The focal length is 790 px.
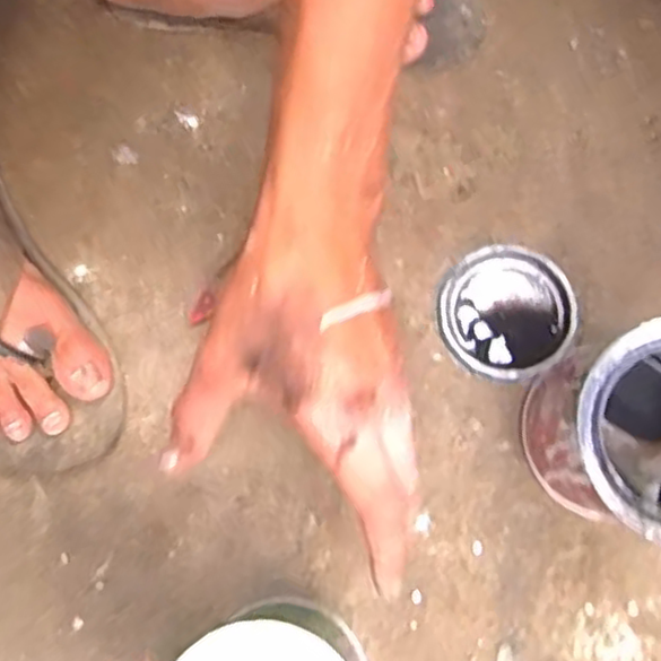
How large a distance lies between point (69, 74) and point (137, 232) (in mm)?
144

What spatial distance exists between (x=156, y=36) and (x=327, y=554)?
0.394 meters

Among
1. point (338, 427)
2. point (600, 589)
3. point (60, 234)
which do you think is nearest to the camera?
point (338, 427)

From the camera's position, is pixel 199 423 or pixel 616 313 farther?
pixel 616 313

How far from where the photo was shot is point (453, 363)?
51.3cm

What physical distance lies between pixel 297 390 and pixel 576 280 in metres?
0.272

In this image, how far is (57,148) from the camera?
57.1 cm

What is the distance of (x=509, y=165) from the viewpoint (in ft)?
1.779

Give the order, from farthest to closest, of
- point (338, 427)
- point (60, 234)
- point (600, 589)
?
point (60, 234) > point (600, 589) > point (338, 427)

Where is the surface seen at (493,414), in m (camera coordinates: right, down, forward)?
(0.104, 0.053, 0.504)

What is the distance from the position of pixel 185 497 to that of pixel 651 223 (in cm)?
36.0

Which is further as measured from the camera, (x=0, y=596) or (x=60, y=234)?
(x=60, y=234)

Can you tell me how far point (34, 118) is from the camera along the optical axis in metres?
0.580

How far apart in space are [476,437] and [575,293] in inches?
4.62

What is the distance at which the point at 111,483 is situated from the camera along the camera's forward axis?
0.509 meters

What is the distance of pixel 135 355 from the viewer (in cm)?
52.6

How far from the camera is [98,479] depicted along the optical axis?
0.510 m

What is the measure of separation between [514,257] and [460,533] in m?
0.182

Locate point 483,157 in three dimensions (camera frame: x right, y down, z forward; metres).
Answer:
(0.107, -0.122, 0.544)

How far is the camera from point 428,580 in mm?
487

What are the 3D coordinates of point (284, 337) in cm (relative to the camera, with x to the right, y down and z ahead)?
(-1.9, 0.2, 33.0)

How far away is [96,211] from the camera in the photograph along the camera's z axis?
55.2 cm

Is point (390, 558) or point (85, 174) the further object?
point (85, 174)
